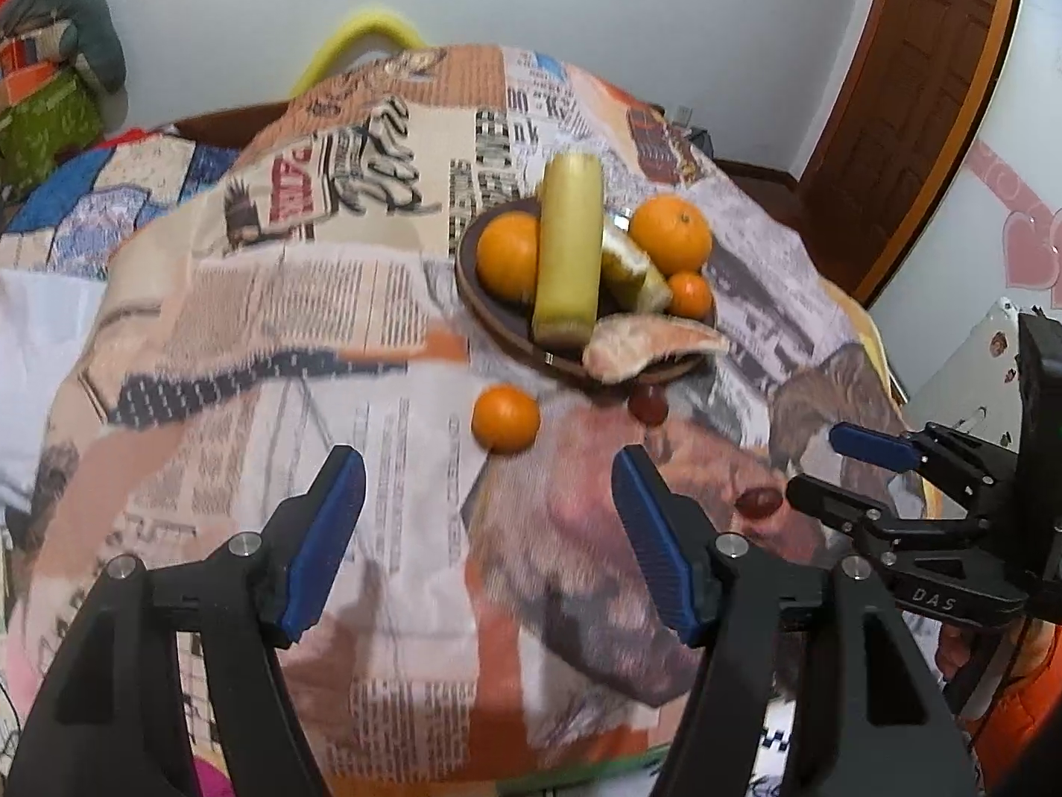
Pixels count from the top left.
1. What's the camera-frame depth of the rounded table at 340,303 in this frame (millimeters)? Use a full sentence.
Along the camera's viewing axis, the rounded table at 340,303 is 281 mm out.
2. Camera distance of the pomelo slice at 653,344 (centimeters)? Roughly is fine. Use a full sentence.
The pomelo slice at 653,344 has a depth from the camera of 26 cm.
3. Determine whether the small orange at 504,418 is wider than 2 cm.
yep
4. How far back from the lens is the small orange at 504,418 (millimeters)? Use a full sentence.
Seen from the camera, the small orange at 504,418 lies at a depth of 220 mm.
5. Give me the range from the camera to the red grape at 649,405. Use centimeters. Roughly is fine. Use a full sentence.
Seen from the camera, the red grape at 649,405 lies at a depth of 25 cm.
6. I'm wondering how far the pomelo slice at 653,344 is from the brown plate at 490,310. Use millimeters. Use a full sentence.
A straight line from the brown plate at 490,310 to the pomelo slice at 653,344 would be 103 mm long.
